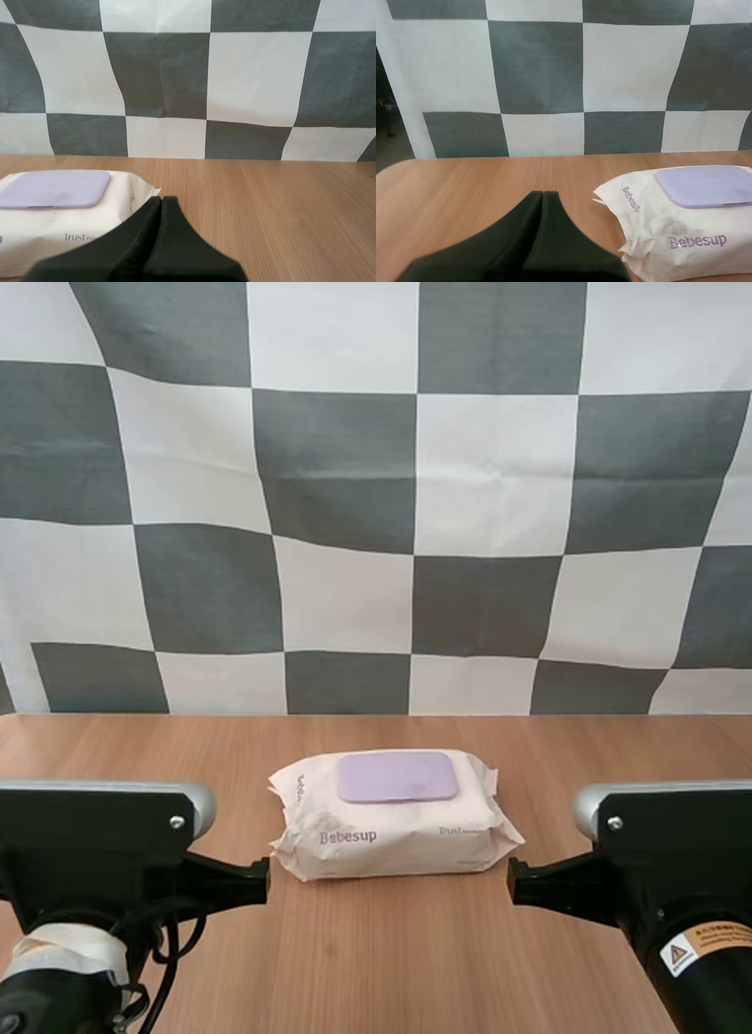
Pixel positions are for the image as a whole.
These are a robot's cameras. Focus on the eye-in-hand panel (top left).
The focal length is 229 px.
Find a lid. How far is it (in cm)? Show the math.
Location: (56, 189)
Edges: (3, 190), (106, 190)
Span in the image = 106 − 3 = 103 px
Real span ≈ 11.2 cm
Depth = focal length × real span / span in the image = 229 × 11.2 / 103 = 24.9 cm
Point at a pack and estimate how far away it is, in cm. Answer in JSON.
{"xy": [65, 223], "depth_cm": 21.9}
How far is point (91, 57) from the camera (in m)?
0.363
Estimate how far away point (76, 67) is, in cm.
38.2
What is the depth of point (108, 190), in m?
0.260
